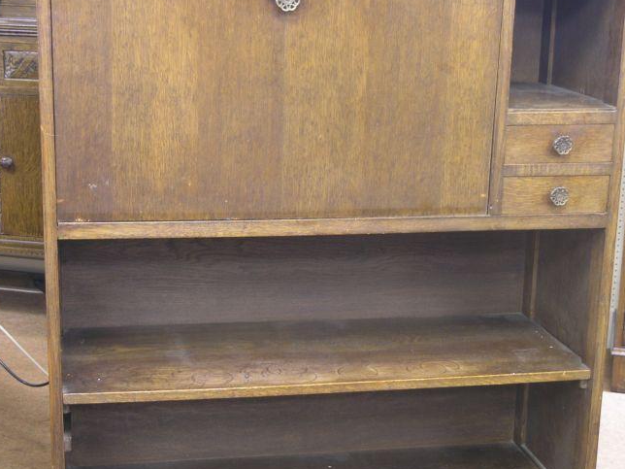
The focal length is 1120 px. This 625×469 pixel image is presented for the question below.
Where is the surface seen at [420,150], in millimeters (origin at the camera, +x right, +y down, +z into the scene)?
(202, -155, 2081)

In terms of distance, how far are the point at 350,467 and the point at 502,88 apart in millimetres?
914

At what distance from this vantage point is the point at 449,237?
98.3 inches

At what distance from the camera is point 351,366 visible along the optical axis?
219 centimetres

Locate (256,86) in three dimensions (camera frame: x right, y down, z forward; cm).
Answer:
(-10, -26, 200)

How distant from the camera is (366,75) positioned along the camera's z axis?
6.67ft

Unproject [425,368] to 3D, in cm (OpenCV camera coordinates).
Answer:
(22, 26, 220)

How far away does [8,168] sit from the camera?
381 centimetres

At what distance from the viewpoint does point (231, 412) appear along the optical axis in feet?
8.06

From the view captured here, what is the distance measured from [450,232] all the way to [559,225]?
376 millimetres

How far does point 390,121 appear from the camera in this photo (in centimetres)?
206

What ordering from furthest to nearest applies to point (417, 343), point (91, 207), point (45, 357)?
point (45, 357) → point (417, 343) → point (91, 207)

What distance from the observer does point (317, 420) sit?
2505 millimetres

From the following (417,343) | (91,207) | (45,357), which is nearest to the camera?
(91,207)

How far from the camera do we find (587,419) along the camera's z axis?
2254 millimetres

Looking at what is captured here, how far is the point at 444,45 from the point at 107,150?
637 mm

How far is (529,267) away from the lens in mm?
2515

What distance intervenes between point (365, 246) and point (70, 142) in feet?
2.53

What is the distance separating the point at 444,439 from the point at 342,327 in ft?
1.32

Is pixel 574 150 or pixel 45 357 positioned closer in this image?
pixel 574 150

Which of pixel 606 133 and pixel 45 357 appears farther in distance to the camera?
pixel 45 357

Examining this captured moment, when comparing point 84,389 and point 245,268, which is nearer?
point 84,389

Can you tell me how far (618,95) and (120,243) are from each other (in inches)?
41.1
